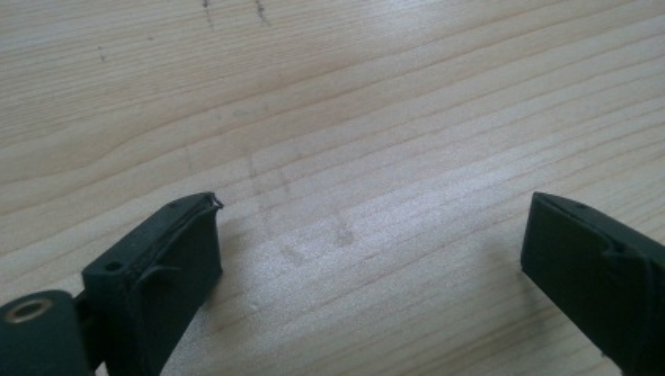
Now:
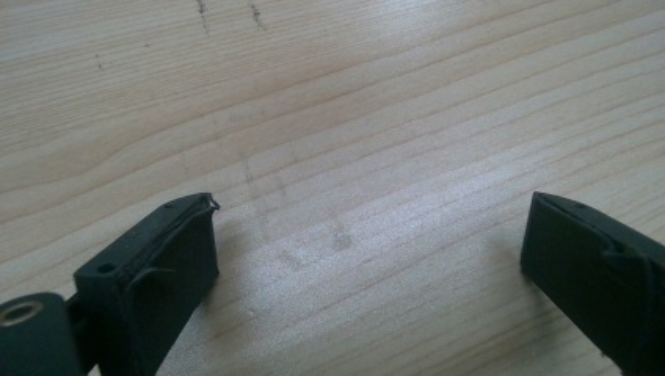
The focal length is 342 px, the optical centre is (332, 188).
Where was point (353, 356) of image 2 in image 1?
[354, 350]
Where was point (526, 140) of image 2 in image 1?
[526, 141]
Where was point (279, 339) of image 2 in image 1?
[282, 332]
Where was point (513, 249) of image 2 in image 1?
[512, 248]
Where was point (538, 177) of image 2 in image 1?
[537, 178]
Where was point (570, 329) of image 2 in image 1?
[564, 326]
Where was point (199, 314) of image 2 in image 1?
[203, 307]
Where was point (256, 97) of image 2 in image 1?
[260, 93]
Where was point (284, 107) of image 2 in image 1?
[288, 103]
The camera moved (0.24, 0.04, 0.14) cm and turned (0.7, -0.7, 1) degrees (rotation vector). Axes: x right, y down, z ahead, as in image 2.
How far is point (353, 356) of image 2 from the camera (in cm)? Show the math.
Same point in image 1: (354, 350)
Lens distortion: small
With the camera's turn undone = (354, 350) rotated by (-0.7, 0.7, -1) degrees = (361, 355)
Shift in x = 361 − 353 = 8 px, too small to triangulate
Estimated depth ≈ 9.4 cm
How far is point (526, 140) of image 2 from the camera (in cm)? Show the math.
Same point in image 1: (526, 141)
Lens distortion: small
With the camera's turn undone = (526, 141) rotated by (-0.7, 0.7, -1) degrees = (530, 142)
Shift in x = 530 − 526 = 4 px, too small to triangulate
Estimated depth ≈ 12.1 cm
